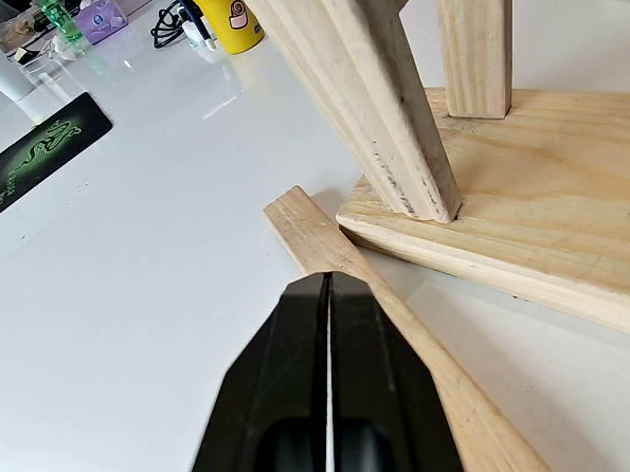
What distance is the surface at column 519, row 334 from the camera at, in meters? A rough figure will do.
about 0.15 meters
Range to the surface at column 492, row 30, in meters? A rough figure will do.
about 0.17 meters
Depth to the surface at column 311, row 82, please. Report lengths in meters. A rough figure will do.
about 0.14 meters
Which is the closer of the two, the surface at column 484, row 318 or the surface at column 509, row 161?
the surface at column 484, row 318
